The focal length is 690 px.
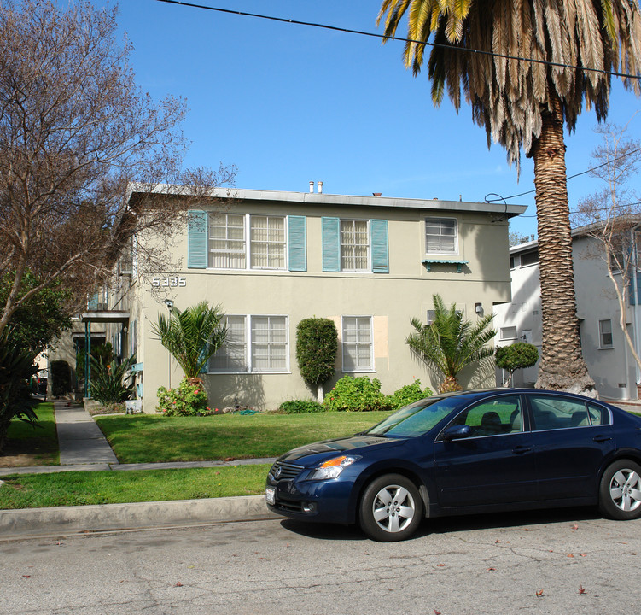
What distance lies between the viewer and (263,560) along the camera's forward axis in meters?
6.10

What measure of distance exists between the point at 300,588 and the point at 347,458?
5.37ft

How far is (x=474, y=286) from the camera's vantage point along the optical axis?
21.5 metres

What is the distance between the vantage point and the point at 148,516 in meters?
7.78

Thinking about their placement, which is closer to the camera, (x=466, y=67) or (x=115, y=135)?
(x=115, y=135)

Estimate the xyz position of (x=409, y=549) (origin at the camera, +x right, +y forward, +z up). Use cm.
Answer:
(82, 636, -223)

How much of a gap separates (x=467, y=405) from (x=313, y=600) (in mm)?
3084

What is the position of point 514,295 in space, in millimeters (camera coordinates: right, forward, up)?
(8667, 30875, 515)

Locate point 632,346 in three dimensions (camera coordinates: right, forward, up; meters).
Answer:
(10.83, 23.98, -1.35)

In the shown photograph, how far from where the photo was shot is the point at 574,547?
636cm

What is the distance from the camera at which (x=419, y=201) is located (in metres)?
20.7

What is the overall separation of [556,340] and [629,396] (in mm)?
10213

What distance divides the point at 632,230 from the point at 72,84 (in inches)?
778

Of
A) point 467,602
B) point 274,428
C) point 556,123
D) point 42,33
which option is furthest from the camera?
point 556,123

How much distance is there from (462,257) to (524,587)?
1687cm

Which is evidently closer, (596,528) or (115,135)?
(596,528)

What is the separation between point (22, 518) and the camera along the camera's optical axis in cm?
741

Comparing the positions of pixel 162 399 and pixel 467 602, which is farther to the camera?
pixel 162 399

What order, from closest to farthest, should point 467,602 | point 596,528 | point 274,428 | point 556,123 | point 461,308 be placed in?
1. point 467,602
2. point 596,528
3. point 274,428
4. point 556,123
5. point 461,308

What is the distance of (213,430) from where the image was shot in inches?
551

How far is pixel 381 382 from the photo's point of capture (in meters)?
20.2

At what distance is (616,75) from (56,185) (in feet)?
37.2

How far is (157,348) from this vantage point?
18.2 meters
